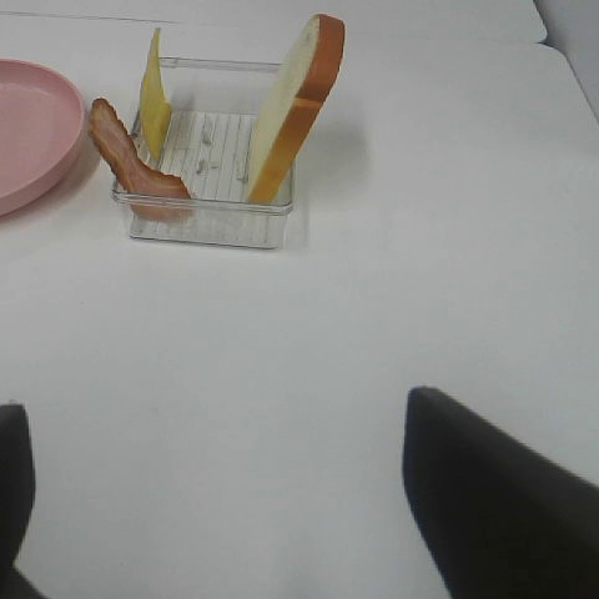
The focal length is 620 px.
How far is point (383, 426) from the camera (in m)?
0.377
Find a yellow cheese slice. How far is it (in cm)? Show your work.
Position in the image: (154, 109)
Endpoints: (155, 29), (155, 160)
Size in the image = 160 - 29 = 131 px
Physical size ~ 10.6 cm
Distance from the camera = focal length * physical size / size in the image = 620 * 10.6 / 131 = 50.2 cm
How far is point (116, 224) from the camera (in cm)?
49.0
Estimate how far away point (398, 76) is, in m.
0.616
